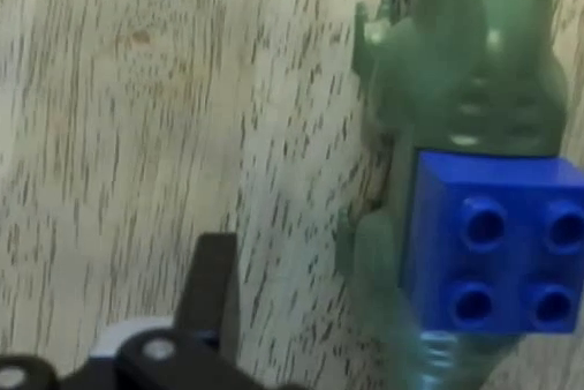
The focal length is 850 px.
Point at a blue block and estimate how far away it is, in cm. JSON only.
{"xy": [505, 247], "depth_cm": 16.5}
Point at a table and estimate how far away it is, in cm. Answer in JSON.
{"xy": [86, 85], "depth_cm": 22.0}
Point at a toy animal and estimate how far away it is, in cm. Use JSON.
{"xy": [478, 43], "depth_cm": 17.3}
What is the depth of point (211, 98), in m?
0.224
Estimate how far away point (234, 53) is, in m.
0.222
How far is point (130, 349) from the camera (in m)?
0.114
